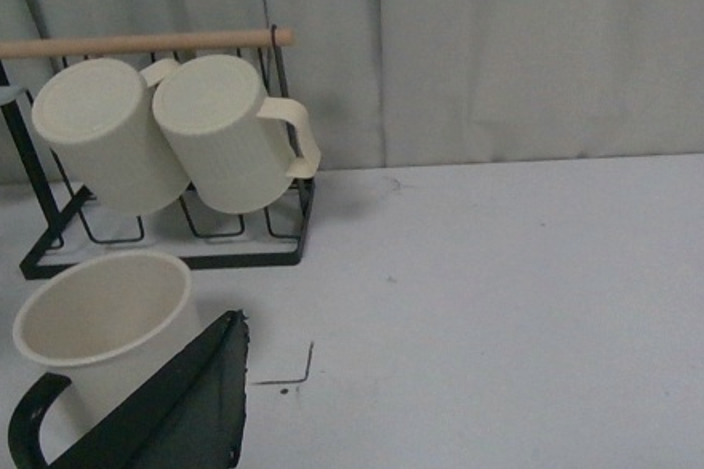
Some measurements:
Prompt: If you read the photo like a line of English text, does the white mug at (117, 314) come after or before the middle?
Response: before

Prompt: Should someone behind the camera, looking the same way, grab the white mug with their right or left hand to avoid reaching across their body?
Response: left

Prompt: If this photo were printed on thin paper and viewed from the back against a light, which side would the cup be on, left or right?
Response: right

